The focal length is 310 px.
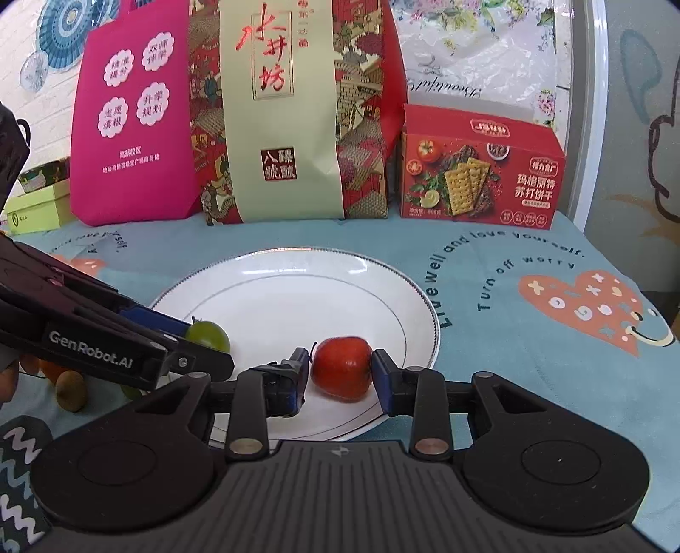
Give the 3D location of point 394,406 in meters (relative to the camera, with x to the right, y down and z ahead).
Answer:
(0.017, 0.041, 0.093)

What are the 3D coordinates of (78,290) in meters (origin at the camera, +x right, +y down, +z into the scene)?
(-0.147, 0.008, 0.132)

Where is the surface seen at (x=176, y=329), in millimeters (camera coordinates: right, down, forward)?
(-100, 32, 173)

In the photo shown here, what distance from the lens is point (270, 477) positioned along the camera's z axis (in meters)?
0.05

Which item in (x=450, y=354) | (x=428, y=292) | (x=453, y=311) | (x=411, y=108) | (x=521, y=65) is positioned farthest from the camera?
(x=521, y=65)

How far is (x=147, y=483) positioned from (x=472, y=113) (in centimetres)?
44.8

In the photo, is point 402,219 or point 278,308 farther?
point 402,219

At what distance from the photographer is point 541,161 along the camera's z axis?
0.33 meters

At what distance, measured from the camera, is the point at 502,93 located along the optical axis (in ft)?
1.38

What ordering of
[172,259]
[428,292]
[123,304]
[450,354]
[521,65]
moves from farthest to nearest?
1. [521,65]
2. [172,259]
3. [428,292]
4. [450,354]
5. [123,304]

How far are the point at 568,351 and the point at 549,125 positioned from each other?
1.477ft

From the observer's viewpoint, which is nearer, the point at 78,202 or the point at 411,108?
the point at 411,108

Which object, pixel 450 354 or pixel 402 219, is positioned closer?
pixel 450 354

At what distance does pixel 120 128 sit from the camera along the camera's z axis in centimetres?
37.5

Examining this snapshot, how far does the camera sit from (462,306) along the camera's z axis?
9.77 inches

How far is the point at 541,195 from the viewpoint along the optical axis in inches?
13.91

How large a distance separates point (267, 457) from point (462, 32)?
0.59 metres

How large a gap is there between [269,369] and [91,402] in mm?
164

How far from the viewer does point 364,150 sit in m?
0.36

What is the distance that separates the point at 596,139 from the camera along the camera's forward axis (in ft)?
1.35

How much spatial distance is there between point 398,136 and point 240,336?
1.009ft

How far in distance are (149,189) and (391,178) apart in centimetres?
35.3

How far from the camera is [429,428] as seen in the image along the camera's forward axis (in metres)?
0.06
